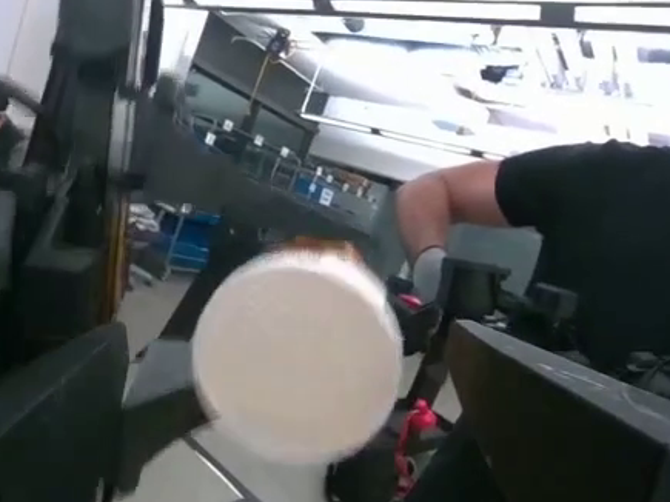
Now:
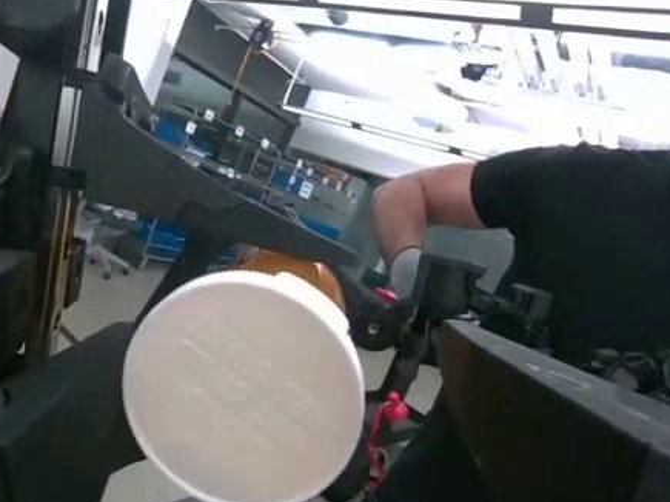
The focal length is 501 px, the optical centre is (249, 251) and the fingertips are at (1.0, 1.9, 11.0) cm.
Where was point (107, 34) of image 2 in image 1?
[148, 52]
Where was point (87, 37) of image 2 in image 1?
[134, 55]
